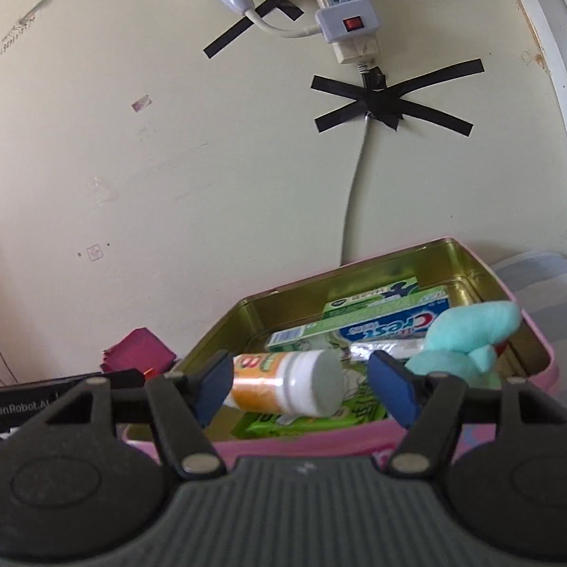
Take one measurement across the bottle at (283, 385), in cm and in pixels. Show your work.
Actual size ~ 4.7 cm
Opposite edges: (282, 352), (285, 414)
Size in pixels = sqrt((285 - 282)**2 + (414 - 352)**2) = 62 px
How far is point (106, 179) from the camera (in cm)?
47.8
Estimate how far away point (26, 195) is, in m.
0.51
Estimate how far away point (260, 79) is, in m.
0.41
